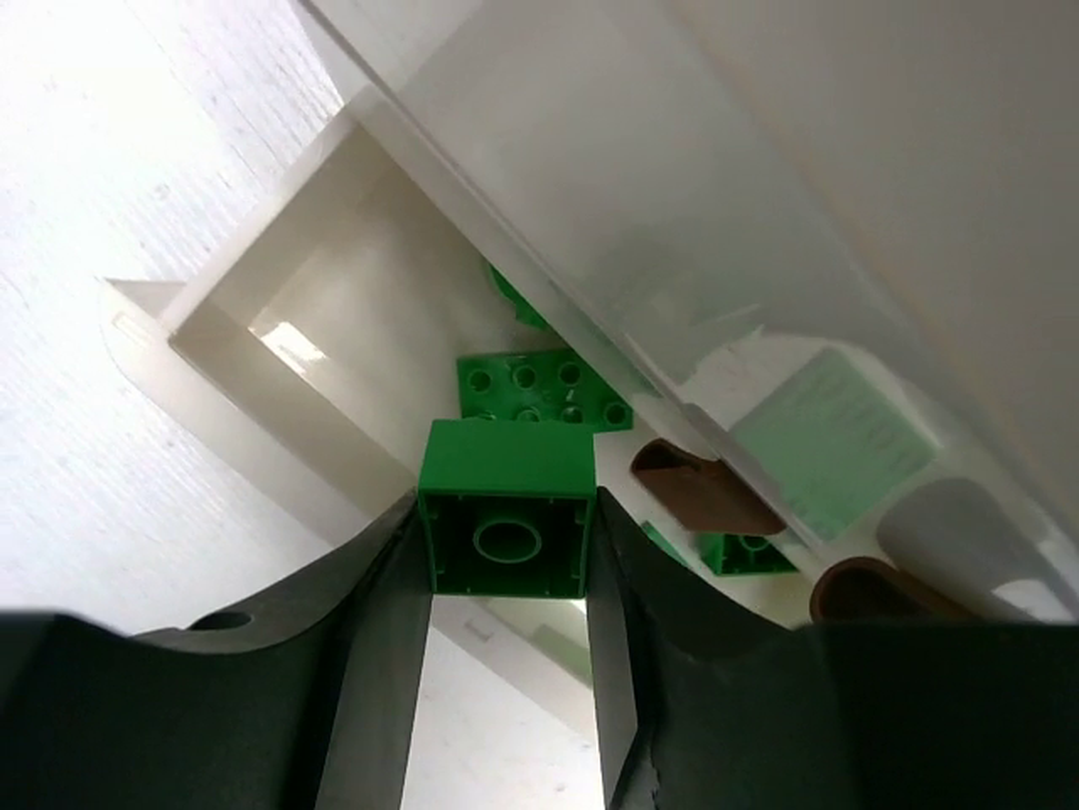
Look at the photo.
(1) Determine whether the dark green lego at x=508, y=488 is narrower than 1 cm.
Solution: no
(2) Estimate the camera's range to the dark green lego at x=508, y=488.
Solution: 12.7 cm
